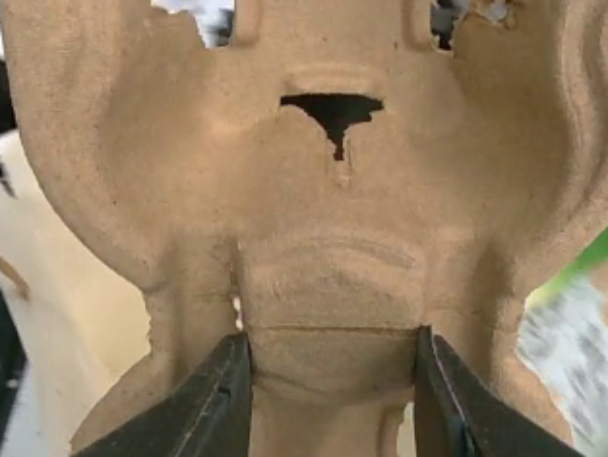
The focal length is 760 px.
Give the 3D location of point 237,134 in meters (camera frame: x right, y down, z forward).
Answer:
(-0.013, -0.019, 0.157)

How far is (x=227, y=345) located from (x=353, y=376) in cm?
2.7

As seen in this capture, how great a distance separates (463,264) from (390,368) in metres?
0.03

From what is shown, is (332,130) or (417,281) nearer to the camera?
(417,281)

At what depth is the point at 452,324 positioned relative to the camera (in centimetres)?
14.7

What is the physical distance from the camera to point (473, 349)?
0.15 m

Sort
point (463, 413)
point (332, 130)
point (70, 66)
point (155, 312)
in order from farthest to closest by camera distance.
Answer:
1. point (332, 130)
2. point (155, 312)
3. point (70, 66)
4. point (463, 413)

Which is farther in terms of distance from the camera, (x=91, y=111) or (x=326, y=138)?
(x=326, y=138)

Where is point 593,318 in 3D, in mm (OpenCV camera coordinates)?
(256, 80, 656)

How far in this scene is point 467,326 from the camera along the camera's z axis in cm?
14.6

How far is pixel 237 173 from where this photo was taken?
0.15 meters

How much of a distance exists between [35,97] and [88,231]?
24 millimetres

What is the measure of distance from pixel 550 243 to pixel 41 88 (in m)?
0.09

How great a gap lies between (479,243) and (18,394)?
0.47 m

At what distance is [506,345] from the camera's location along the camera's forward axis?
14.2cm

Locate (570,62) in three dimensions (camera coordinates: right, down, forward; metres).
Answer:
(0.044, -0.027, 0.123)

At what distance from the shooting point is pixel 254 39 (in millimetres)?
156

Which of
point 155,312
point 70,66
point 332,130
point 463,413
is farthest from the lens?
point 332,130

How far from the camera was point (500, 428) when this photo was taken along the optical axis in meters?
0.09

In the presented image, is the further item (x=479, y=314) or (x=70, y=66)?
(x=479, y=314)

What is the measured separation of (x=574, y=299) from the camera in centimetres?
66.2

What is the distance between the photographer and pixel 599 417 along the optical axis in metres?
0.61

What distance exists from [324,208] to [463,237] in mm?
27
